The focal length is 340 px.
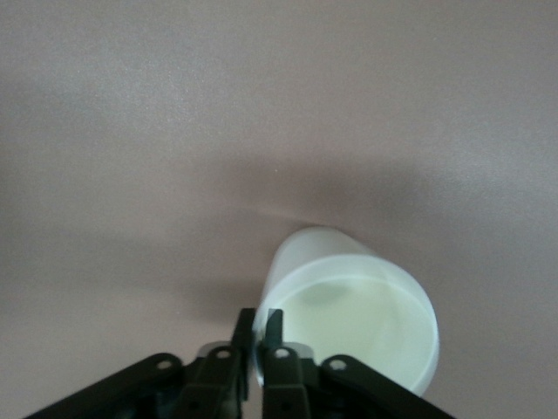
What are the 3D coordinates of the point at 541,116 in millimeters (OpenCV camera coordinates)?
(160, -59, 206)

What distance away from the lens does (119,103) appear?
193mm

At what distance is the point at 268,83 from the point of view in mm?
194

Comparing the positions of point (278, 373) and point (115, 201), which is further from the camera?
point (115, 201)

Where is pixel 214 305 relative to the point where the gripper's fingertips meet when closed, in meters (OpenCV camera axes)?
(-0.034, -0.002, 0.058)

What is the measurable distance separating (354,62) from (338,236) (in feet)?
0.33

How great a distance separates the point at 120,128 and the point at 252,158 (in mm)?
78

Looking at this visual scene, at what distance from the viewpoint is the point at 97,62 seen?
18.8cm

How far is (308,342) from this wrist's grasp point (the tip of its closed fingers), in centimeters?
4.5

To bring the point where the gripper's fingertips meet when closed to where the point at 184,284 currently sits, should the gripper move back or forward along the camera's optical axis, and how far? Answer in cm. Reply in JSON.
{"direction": "forward", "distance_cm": 5.3}

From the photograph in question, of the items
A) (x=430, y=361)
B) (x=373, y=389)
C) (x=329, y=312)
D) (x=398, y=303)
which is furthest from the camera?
(x=329, y=312)

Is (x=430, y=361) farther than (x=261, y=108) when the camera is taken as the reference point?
No

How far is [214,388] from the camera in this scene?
0.10m

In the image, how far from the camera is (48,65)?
0.19 metres

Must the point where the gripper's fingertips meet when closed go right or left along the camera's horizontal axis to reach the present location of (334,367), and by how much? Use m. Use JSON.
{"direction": "right", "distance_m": 0.028}

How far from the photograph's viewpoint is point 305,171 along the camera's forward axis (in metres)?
0.21

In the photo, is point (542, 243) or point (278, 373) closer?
point (278, 373)

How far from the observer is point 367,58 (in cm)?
19.4

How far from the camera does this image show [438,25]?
192mm

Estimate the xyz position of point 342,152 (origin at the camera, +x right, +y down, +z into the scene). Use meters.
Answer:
(0.037, -0.037, 0.205)

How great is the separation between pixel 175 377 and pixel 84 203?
139 mm

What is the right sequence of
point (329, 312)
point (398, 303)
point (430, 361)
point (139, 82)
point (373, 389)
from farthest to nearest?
point (329, 312)
point (139, 82)
point (398, 303)
point (430, 361)
point (373, 389)

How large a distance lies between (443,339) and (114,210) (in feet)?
0.77

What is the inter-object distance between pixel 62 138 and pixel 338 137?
0.16 metres

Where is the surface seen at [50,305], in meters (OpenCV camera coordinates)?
(-0.150, 0.060, 0.217)

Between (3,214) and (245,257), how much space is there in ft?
0.49

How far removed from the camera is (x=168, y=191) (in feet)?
0.67
